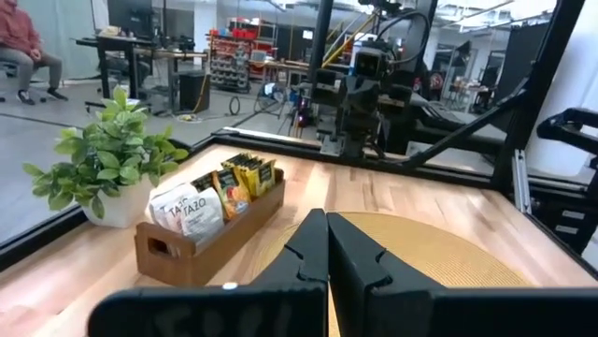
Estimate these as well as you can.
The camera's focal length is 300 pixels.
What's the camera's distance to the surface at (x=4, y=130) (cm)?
260.7
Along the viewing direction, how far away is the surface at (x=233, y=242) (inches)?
16.4
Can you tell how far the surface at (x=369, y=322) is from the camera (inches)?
2.4
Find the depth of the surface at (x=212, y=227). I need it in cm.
38.5
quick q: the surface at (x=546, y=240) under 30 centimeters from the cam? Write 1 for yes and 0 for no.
0
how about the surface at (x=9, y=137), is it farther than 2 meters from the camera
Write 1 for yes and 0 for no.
1
